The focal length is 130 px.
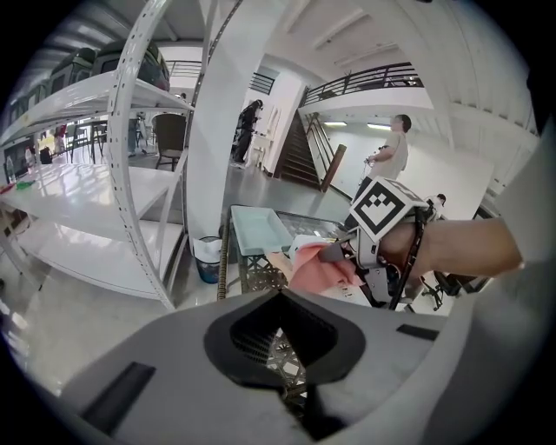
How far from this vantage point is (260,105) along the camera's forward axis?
248.9 cm

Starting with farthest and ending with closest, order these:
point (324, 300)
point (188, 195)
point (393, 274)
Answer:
point (188, 195) → point (393, 274) → point (324, 300)

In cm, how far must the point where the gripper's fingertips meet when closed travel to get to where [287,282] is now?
22.2

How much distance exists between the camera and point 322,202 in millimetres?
2699

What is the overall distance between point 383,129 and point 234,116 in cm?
400.4

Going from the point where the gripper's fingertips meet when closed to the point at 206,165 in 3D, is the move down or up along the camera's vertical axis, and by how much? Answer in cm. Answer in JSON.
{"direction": "up", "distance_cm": 36.8}

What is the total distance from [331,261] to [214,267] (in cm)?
74.7

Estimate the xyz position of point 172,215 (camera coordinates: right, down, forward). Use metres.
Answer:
(-0.833, -0.048, 0.869)

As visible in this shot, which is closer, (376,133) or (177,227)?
(177,227)

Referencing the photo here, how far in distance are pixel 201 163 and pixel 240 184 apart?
1.47m

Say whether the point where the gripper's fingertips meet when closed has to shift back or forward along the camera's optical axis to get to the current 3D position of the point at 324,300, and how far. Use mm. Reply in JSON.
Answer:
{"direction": "back", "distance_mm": 29}

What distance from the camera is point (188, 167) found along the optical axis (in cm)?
59.7

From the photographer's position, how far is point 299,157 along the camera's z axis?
3377mm

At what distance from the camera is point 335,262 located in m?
0.23

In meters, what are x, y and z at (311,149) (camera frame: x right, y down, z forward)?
(1.075, -2.304, 3.785)

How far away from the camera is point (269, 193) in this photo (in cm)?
215.4

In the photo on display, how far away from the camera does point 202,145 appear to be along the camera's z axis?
22.29 inches

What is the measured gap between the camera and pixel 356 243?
0.18 metres

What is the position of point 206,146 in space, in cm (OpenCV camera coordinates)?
(-37.4, -39.7, 57.8)

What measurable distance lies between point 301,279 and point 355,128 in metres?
4.82

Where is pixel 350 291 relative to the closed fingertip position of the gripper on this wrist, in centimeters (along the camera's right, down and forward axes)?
(13.0, 7.9, 10.2)

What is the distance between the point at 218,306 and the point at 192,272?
1024mm

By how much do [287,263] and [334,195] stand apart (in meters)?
3.63

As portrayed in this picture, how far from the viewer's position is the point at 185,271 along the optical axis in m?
0.82

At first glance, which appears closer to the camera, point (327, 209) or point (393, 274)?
point (393, 274)

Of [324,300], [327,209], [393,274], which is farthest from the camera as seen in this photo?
[327,209]

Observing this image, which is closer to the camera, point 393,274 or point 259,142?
point 393,274
